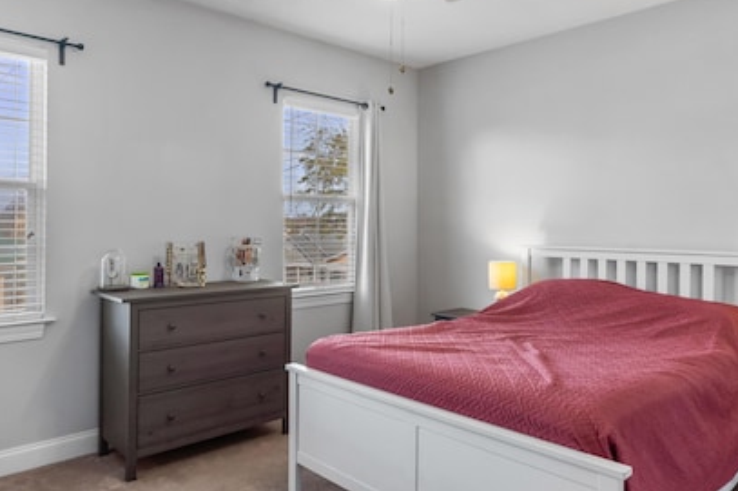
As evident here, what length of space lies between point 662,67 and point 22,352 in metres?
4.18

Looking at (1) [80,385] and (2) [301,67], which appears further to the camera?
(2) [301,67]

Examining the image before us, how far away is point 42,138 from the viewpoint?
3268mm

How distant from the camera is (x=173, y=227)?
378 cm

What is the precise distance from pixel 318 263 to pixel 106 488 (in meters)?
2.12

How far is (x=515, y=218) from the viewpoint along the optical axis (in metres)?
4.49

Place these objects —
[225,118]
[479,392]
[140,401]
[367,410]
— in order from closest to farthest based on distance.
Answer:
1. [479,392]
2. [367,410]
3. [140,401]
4. [225,118]

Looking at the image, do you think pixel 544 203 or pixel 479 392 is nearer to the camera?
pixel 479 392

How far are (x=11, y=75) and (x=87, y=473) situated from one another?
7.17ft

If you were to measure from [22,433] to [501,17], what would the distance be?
12.6 ft

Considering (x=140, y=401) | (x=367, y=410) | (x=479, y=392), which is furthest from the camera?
(x=140, y=401)

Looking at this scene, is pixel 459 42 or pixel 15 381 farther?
pixel 459 42

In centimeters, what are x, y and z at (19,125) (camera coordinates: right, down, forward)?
(-189, -66, 322)

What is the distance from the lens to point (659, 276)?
3612 mm

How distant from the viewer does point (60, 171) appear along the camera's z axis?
333cm

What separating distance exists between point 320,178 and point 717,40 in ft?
9.50

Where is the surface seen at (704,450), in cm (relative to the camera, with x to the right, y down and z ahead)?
(126, 76, 215)

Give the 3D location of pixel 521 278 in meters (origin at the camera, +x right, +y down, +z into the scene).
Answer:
(1.16, 0.24, 4.37)

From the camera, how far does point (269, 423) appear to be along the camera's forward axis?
3.91 metres

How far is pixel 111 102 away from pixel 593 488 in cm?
323

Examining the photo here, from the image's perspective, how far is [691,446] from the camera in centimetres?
209

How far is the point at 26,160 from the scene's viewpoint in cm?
324

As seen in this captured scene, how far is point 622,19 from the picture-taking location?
380 centimetres
